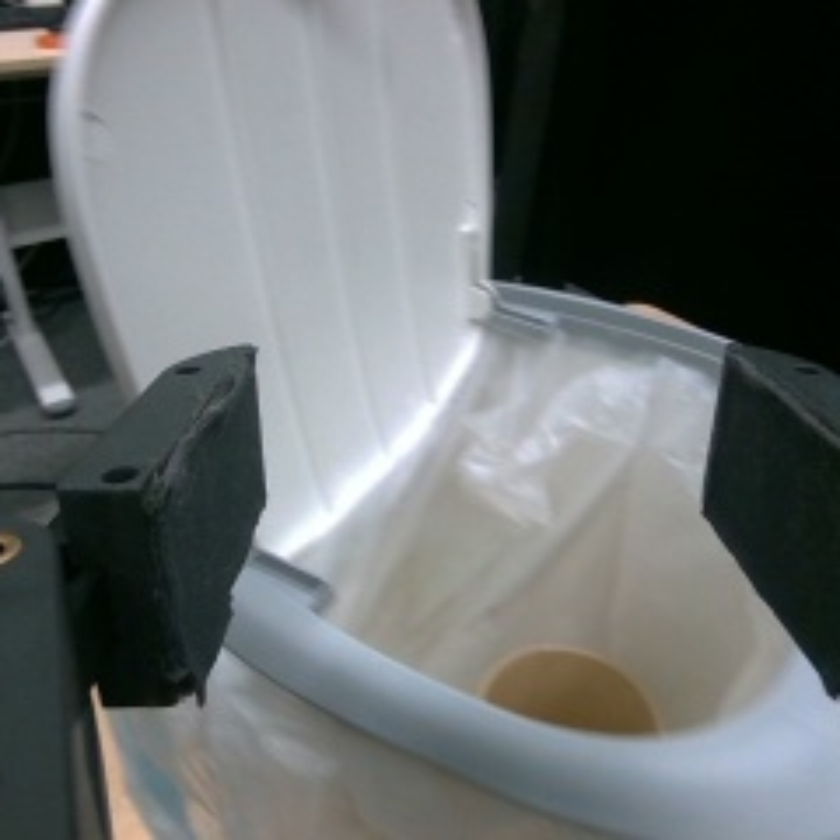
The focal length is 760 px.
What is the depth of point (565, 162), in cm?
168.7
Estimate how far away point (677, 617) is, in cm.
29.4
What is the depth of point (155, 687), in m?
0.078
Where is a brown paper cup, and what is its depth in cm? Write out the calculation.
Position in the image: (565, 691)
Edges: (493, 673), (648, 704)
Span in the image = √((648 − 493)² + (704 − 673)²) = 158 px
Physical span ≈ 6.4 cm
Depth = focal length × physical span ÷ span in the image = 760 × 6.4 ÷ 158 = 30.8 cm
